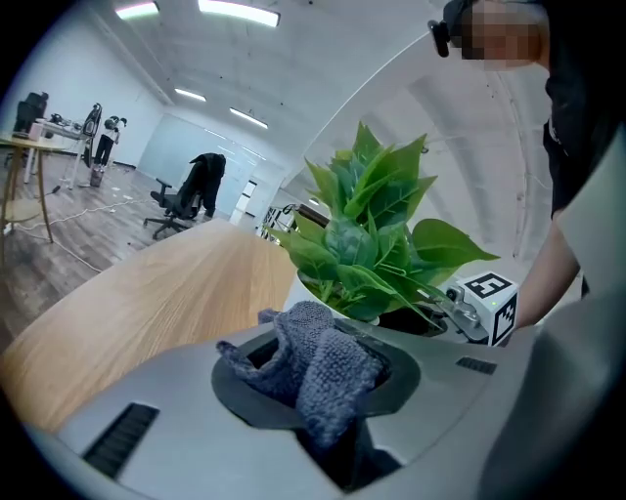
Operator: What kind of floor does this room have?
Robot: Grayish wood-plank flooring
Operator: distance from camera to the office chair at (186, 199)?
Robot: 4.4 feet
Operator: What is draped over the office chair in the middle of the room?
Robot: A piece of black clothing, like a jacket, is draped over the chair.
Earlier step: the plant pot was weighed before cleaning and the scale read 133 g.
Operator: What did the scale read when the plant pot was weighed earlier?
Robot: The scale read 133 g.
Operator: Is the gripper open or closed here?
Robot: I can't tell for sure, because the gripper's jaws aren't clearly visible in this photo.
Operator: How far is the point at (232, 203) from me, looking through this camera?
Robot: 14.9 feet
